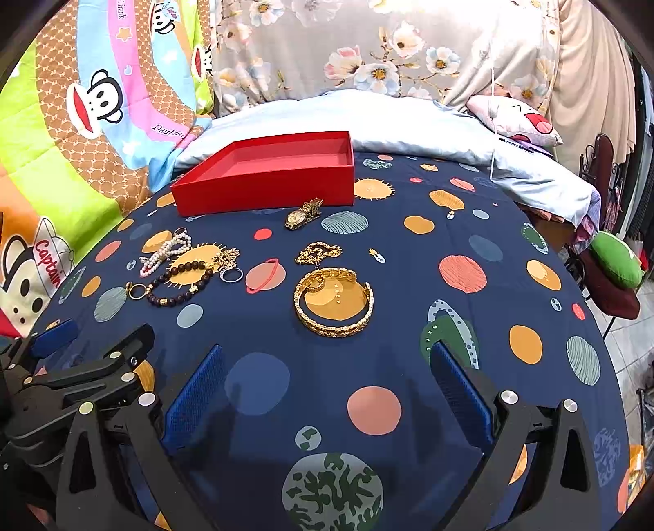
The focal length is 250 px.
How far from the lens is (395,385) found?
0.448 ft

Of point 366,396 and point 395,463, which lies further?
point 366,396

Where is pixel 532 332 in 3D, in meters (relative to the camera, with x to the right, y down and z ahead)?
(0.162, 0.046, 0.150)

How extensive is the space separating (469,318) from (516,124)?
3.350ft

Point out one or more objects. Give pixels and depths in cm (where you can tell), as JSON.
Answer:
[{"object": "gold watch", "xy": [302, 216], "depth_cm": 26.0}, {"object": "empty red box", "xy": [266, 188], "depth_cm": 27.6}, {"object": "gold bangle", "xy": [333, 302]}, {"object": "dark bead bracelet", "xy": [182, 281]}, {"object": "silver ring", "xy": [230, 275]}, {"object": "green cushion", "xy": [615, 259]}]

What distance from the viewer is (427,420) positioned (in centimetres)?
11.8

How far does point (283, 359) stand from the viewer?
0.154m

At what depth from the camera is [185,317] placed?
0.179m

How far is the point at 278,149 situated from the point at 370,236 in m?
0.329

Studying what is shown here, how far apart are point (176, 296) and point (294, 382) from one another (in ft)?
0.421

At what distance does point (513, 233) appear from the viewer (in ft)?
0.829

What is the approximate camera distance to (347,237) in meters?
0.245

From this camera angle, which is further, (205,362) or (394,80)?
(394,80)

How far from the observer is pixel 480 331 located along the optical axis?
15.7 cm

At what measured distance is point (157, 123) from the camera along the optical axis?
51.2 cm

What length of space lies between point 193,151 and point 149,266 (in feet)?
1.315

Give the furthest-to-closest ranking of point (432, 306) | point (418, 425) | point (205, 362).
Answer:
1. point (432, 306)
2. point (418, 425)
3. point (205, 362)

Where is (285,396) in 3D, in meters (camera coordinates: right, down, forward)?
(-0.025, 0.071, 0.135)
